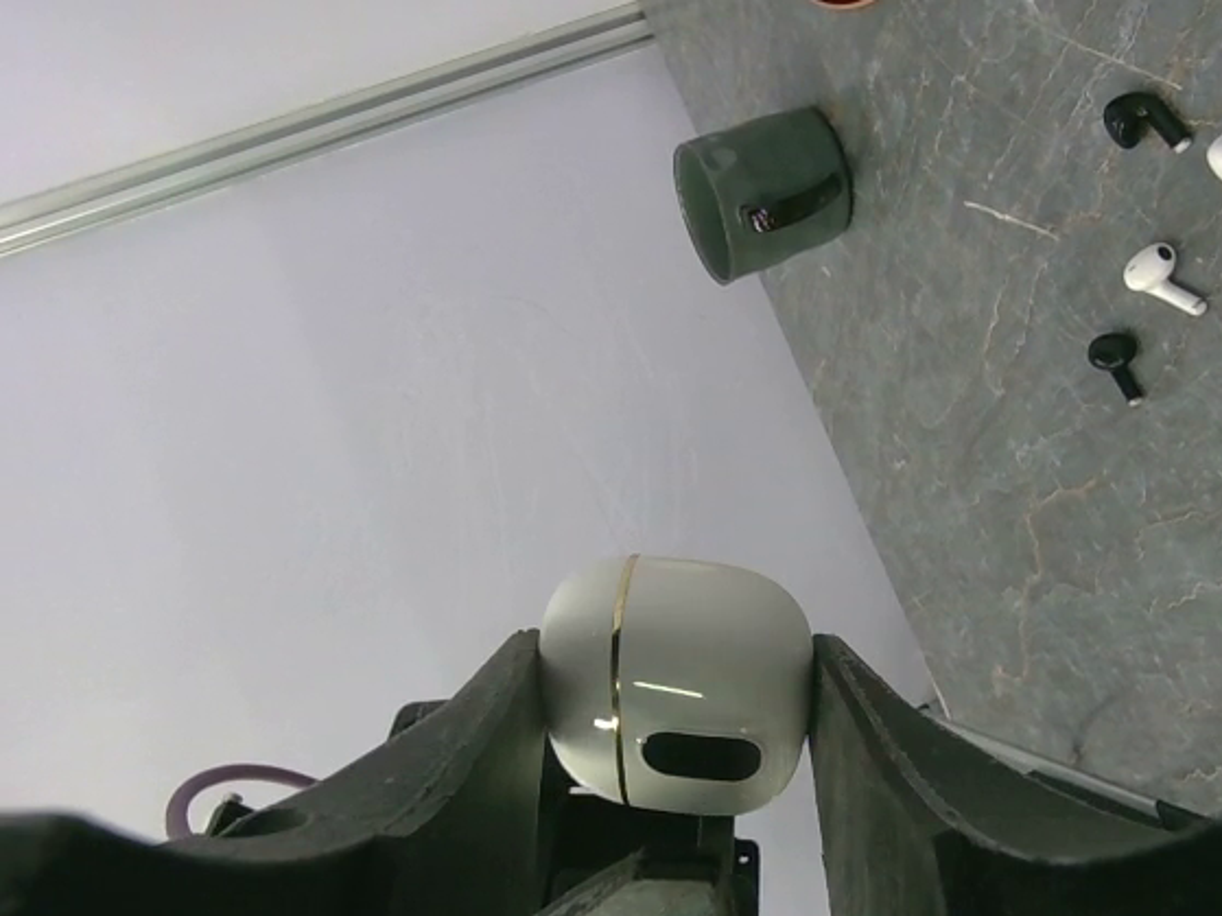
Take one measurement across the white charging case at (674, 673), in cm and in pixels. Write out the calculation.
Real span ~ 4.4 cm
Edges: (662, 810), (685, 559)
Span in the image = sqrt((685 - 662)**2 + (810 - 559)**2) = 252 px
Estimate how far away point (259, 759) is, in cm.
75.3
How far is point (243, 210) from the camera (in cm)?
79.1
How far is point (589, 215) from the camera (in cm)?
82.7
